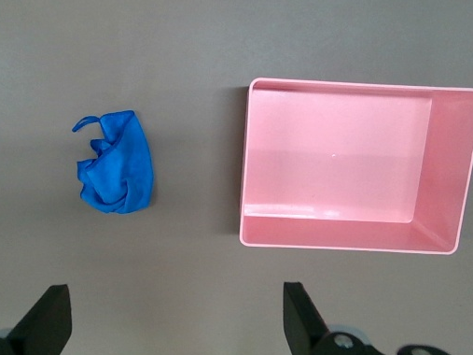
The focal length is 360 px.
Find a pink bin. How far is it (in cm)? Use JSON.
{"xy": [357, 166], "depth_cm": 60.5}
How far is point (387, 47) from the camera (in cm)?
56.9
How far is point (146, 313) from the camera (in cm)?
66.8
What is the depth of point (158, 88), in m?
0.59
